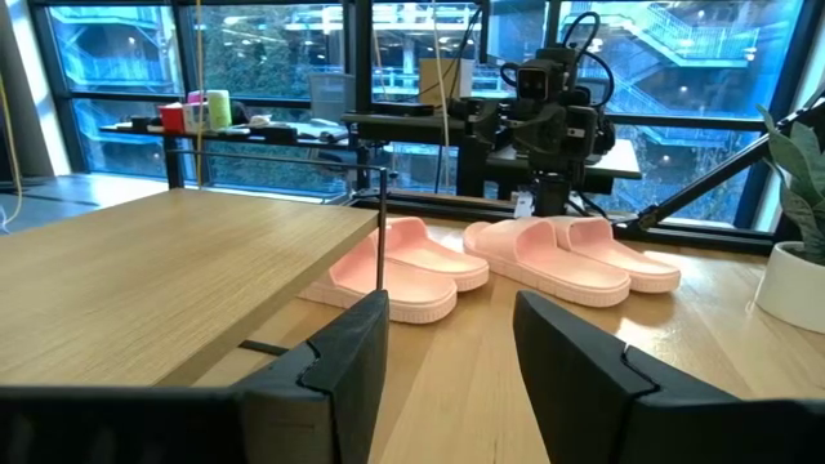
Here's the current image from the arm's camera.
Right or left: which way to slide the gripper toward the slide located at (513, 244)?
right
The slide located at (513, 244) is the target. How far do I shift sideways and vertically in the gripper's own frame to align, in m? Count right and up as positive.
0.114, -0.138
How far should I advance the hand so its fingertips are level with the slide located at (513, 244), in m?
0.407
